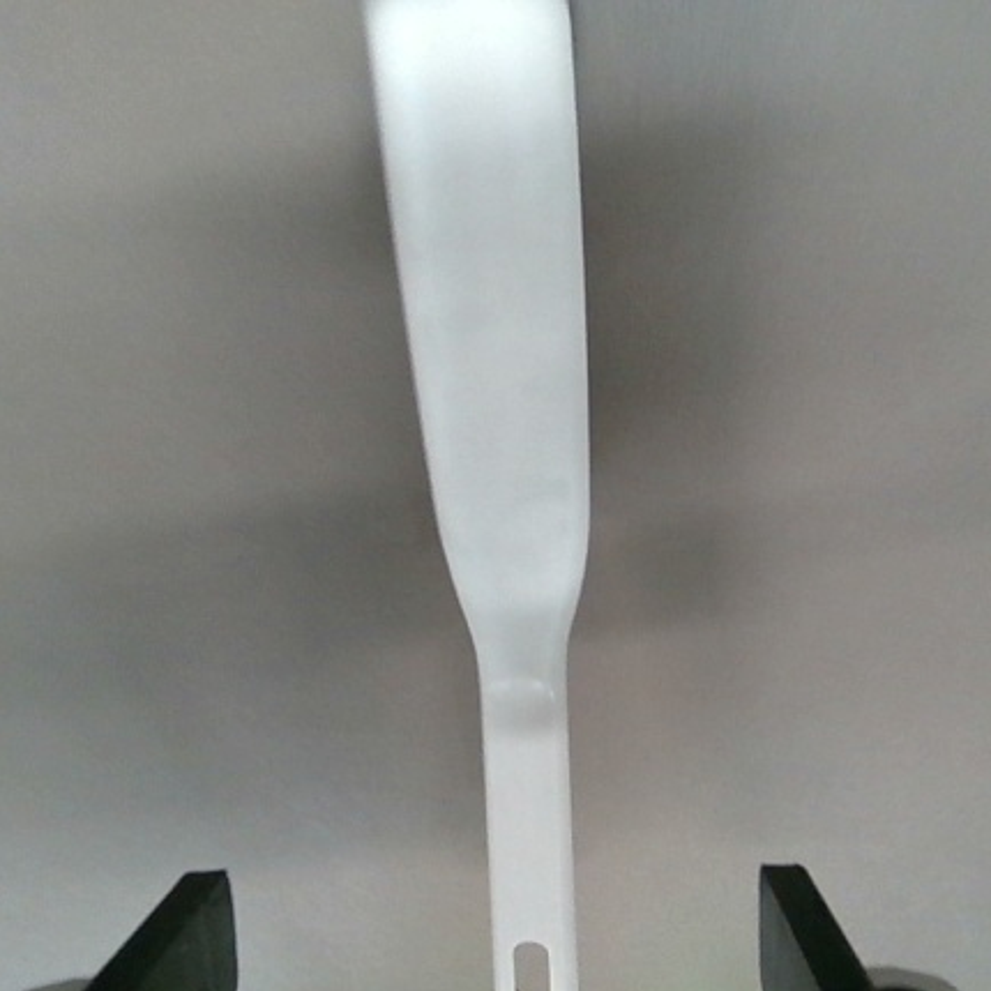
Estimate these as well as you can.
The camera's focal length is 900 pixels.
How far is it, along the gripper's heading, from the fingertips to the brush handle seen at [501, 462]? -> 59 mm
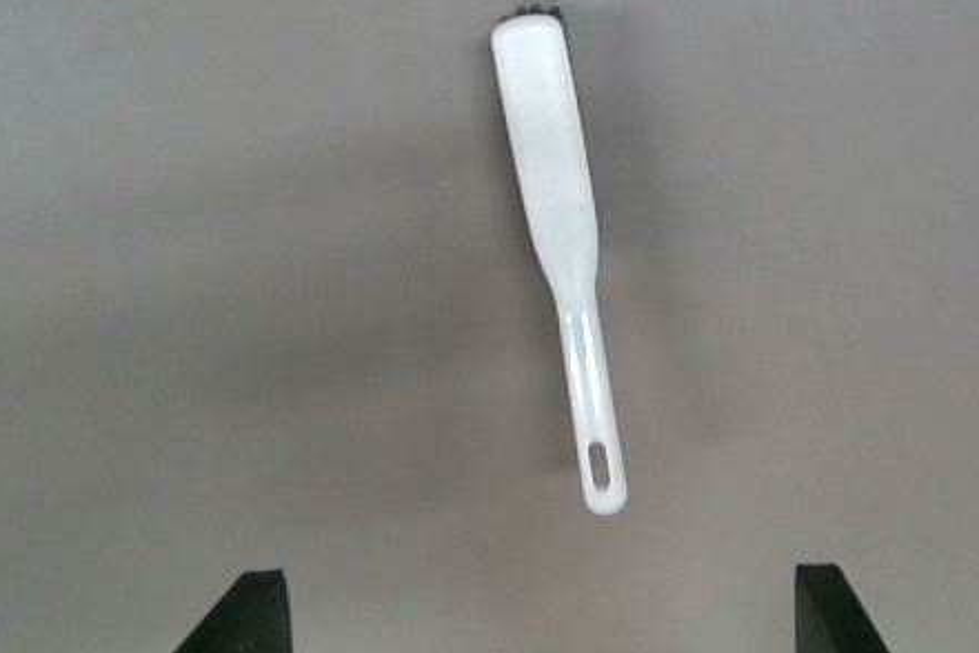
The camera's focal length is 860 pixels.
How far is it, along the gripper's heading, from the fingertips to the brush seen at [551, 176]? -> 329 mm
